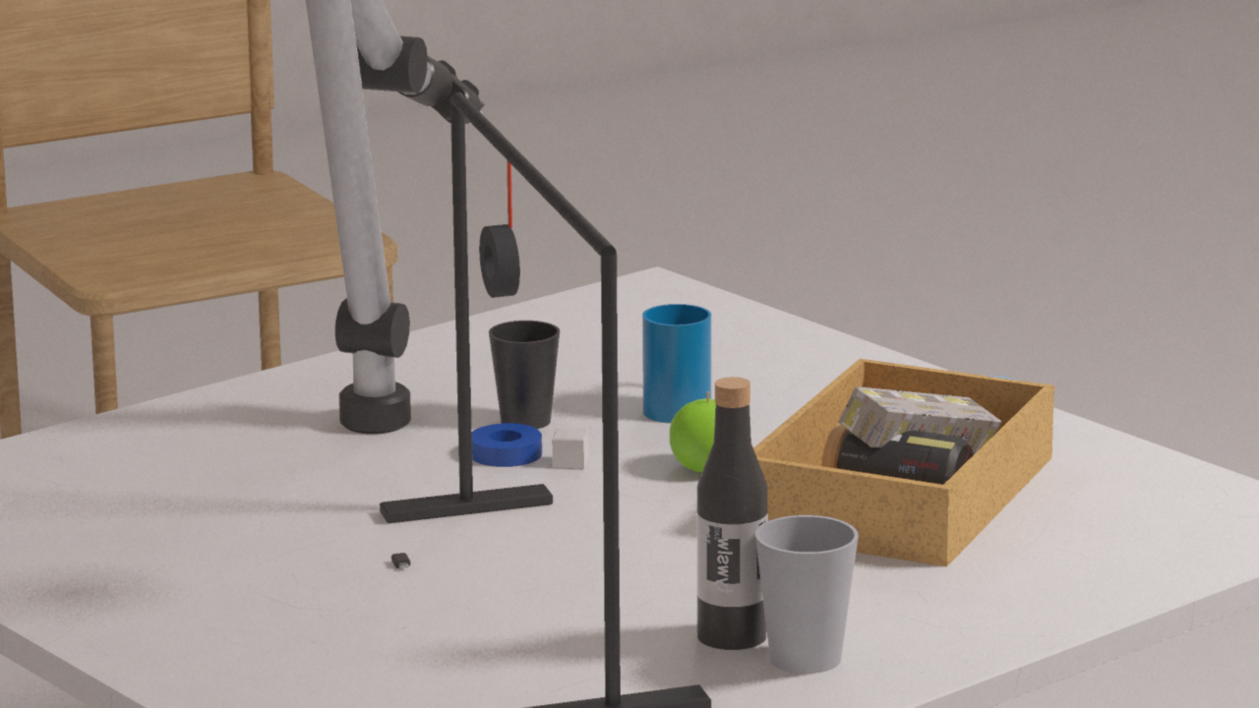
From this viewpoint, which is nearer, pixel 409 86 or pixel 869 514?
pixel 869 514

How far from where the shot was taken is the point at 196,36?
4940 millimetres

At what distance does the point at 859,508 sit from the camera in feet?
10.97

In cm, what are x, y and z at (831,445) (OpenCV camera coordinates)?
(18.8, 8.5, 343.6)

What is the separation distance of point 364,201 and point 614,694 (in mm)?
730

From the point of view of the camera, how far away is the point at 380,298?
3.62m

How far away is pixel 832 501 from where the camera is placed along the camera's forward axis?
11.001 ft

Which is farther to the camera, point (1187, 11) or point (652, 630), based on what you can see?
point (1187, 11)

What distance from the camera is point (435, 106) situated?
3.74 meters

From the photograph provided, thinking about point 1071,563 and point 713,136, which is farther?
point 713,136

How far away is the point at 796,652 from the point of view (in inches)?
122.00

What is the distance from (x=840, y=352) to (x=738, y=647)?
78.2 cm

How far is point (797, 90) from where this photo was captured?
7.19 m

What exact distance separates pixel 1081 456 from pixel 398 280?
2633 millimetres

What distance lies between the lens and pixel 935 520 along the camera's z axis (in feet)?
10.88

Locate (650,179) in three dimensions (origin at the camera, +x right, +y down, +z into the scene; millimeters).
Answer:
(38, -312, 6625)

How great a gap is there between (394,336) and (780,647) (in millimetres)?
690
